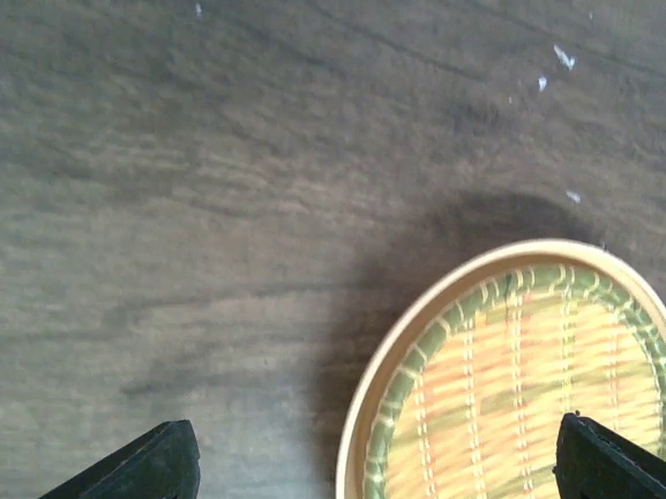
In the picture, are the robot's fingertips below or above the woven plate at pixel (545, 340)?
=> below
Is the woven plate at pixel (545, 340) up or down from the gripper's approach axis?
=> down
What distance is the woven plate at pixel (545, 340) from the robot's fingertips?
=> ~5.8 inches
